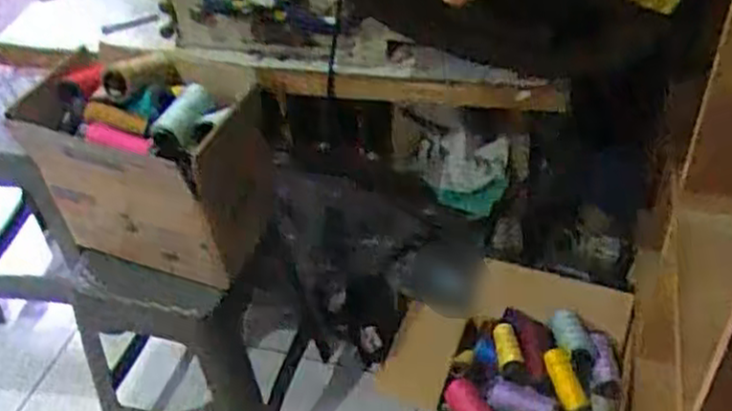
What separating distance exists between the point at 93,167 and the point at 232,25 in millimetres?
289

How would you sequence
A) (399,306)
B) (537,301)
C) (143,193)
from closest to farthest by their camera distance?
(143,193) → (537,301) → (399,306)

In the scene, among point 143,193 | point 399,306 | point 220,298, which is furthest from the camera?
point 399,306

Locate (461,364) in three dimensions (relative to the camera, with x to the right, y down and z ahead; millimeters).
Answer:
(159, 265, 1272)

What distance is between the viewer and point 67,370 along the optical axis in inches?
62.22

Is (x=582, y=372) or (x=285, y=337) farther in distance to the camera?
(x=285, y=337)

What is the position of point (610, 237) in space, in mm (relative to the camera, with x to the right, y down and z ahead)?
(469, 61, 1465)

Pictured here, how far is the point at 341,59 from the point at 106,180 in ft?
1.214

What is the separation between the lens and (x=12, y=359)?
1621mm

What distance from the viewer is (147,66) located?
42.06 inches

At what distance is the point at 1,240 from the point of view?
5.172 feet

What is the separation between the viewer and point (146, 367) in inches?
50.78

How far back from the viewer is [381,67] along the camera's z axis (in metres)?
1.083

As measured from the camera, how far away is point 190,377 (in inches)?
49.57

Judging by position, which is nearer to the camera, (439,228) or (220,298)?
(220,298)

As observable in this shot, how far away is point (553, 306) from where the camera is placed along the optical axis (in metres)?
1.316

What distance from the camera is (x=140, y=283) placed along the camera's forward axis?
1185mm

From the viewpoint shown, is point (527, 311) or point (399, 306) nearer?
point (527, 311)

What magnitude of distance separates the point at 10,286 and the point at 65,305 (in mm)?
120

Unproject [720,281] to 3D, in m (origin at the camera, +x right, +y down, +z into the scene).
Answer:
(0.365, 0.078, 0.787)

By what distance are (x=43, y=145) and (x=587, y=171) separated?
2.944 feet

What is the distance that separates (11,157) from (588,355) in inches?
42.97

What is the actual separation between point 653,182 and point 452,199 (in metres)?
0.383
